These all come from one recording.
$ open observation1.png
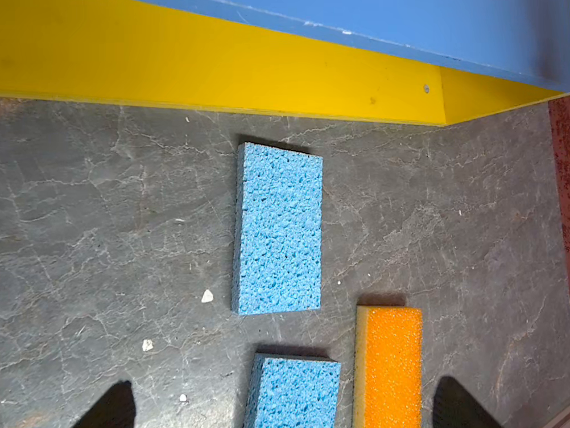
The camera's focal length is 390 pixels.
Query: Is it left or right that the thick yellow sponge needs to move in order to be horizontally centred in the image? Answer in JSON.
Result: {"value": "left"}
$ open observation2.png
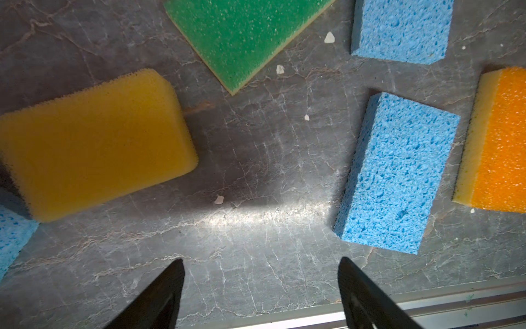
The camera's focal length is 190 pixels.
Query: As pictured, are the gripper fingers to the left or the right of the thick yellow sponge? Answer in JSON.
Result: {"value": "right"}
